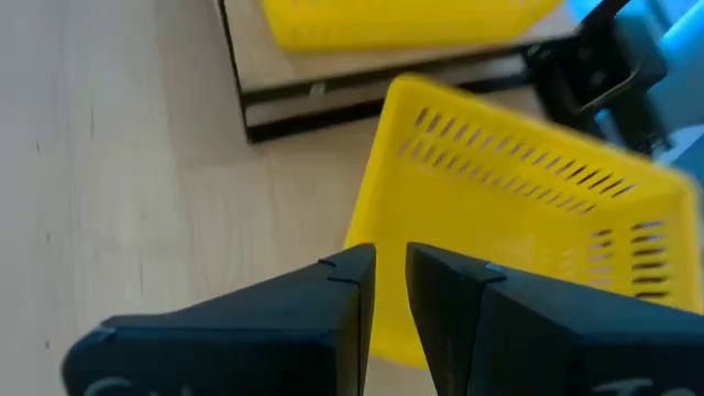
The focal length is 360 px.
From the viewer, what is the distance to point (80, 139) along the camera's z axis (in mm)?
191

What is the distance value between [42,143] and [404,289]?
20.9cm

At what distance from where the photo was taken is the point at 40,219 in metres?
0.173

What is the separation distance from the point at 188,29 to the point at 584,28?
10.08 inches

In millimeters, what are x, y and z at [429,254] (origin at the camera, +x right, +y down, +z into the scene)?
(18, 13, 85)

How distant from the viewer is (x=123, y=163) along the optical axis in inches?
7.55

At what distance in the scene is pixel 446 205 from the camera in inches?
8.64

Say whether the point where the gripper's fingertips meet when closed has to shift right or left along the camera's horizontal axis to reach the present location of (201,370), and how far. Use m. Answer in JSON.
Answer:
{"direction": "left", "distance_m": 0.025}

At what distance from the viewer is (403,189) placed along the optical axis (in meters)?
0.216

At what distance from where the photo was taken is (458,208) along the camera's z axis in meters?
0.220

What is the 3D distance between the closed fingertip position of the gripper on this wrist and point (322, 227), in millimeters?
97

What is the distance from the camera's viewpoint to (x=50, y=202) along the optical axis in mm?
177

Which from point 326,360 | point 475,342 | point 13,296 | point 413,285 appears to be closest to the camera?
point 326,360

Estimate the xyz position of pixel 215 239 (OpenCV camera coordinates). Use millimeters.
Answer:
(-74, 21, 188)

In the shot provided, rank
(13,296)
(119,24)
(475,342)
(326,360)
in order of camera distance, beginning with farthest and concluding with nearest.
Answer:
(119,24) → (13,296) → (475,342) → (326,360)

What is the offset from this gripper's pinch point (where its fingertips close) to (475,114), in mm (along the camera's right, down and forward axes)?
(52, -63, 74)

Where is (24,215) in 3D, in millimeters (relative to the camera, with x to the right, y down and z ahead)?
(-162, 7, 173)

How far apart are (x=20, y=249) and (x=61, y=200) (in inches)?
1.08

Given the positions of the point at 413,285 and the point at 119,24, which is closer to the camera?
the point at 413,285

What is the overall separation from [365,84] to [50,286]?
0.194 metres

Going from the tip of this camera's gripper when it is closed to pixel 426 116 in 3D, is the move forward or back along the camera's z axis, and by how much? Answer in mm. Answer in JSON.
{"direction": "forward", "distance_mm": 82}

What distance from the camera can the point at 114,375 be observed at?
3.5cm

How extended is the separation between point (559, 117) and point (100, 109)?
0.292 m

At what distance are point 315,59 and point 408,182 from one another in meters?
0.089

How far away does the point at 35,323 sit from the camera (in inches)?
6.24

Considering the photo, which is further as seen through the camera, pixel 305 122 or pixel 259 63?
pixel 305 122

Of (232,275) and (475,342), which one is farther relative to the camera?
(232,275)
